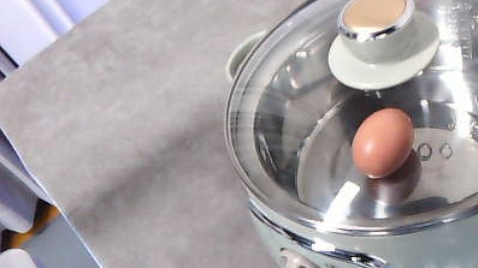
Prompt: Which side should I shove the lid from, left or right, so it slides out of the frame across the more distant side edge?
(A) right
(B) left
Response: A

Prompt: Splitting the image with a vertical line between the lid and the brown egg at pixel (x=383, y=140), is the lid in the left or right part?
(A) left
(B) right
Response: B

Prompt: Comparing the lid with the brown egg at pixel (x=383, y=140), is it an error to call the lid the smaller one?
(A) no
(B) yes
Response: B

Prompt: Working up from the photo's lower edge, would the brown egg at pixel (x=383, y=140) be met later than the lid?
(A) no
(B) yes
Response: A

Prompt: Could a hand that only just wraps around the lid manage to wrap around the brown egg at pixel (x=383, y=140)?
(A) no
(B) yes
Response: B

